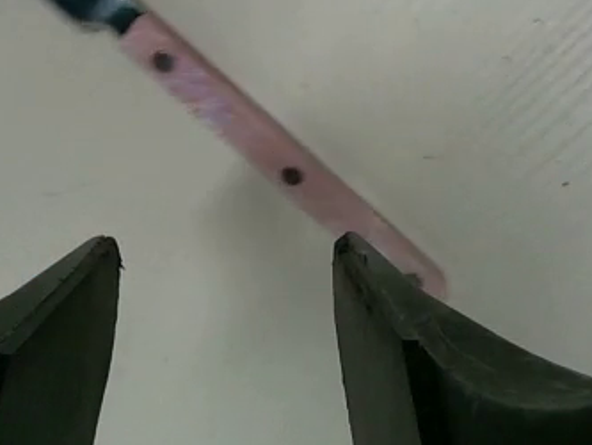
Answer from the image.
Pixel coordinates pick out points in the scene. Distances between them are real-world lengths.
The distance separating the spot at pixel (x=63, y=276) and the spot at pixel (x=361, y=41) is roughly 9.6 centimeters.
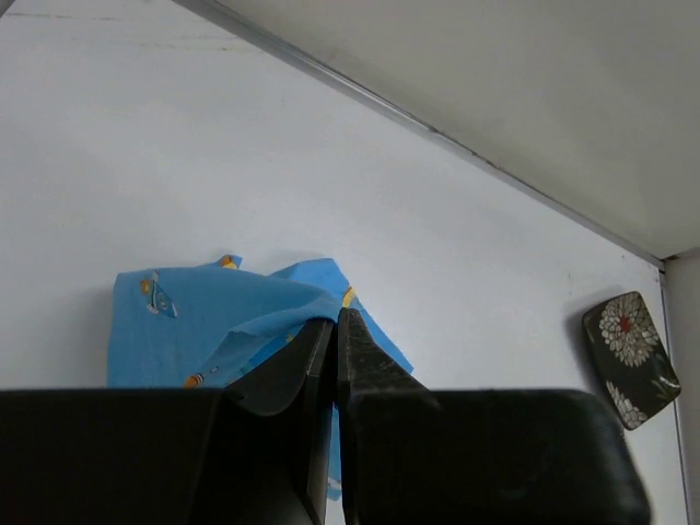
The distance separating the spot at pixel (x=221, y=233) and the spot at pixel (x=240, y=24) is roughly 31.0 centimeters.
